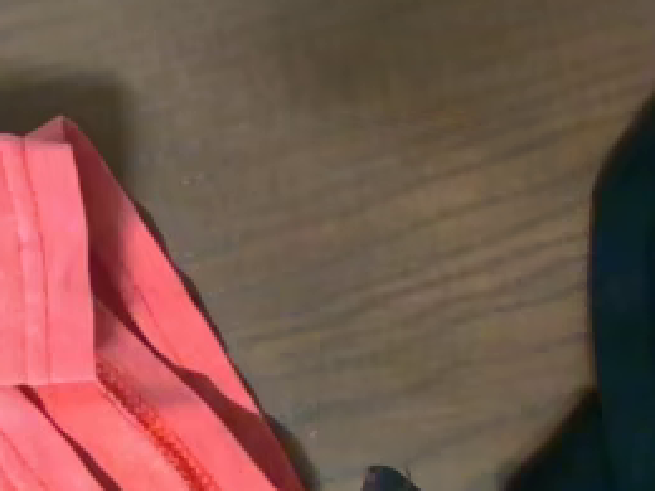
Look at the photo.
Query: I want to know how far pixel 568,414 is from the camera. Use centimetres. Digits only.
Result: 23.5
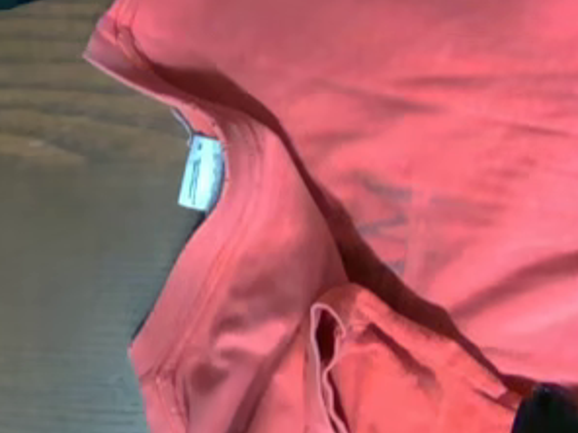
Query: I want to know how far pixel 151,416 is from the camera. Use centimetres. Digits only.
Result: 28.9
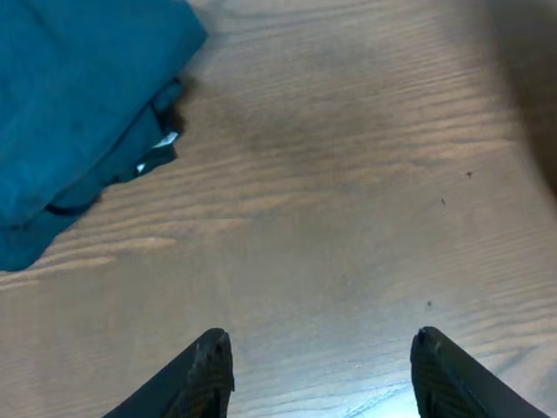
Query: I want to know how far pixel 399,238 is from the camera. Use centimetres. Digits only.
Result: 37.1
